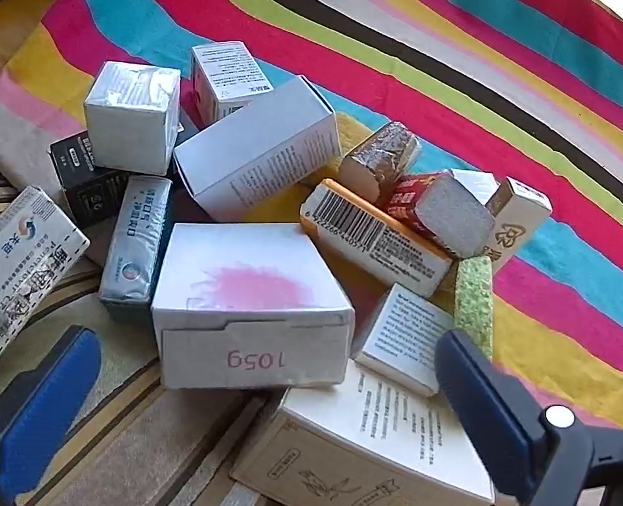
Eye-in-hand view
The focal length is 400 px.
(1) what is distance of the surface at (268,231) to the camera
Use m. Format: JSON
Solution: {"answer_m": 0.188}
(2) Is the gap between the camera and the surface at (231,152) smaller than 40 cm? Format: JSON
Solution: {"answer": true}
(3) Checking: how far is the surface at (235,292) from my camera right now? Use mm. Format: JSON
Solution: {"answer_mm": 134}
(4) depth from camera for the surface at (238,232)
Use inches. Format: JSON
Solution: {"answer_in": 7.2}
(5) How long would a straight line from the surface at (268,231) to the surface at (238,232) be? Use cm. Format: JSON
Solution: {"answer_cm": 1.4}
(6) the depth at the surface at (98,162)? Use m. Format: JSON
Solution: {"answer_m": 0.180}
